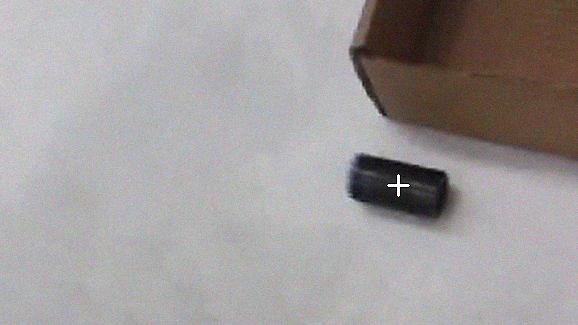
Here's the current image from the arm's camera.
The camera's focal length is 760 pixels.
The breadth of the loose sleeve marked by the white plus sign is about 0.7 inches.
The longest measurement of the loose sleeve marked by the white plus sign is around 1.5 inches.
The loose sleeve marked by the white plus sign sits 11.0 inches from the camera.
